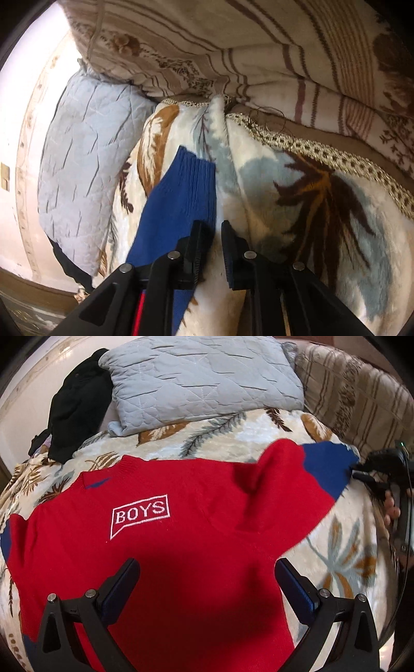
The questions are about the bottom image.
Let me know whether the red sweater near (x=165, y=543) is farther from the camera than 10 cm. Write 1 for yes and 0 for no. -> 1
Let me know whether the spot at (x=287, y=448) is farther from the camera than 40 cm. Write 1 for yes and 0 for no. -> 0
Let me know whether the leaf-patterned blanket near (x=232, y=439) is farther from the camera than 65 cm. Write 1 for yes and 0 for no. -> 0
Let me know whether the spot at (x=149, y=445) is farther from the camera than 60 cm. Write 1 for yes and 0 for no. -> 0
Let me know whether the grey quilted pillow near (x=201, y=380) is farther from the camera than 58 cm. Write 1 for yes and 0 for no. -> 0
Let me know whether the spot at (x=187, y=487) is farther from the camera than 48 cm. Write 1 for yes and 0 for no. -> 0
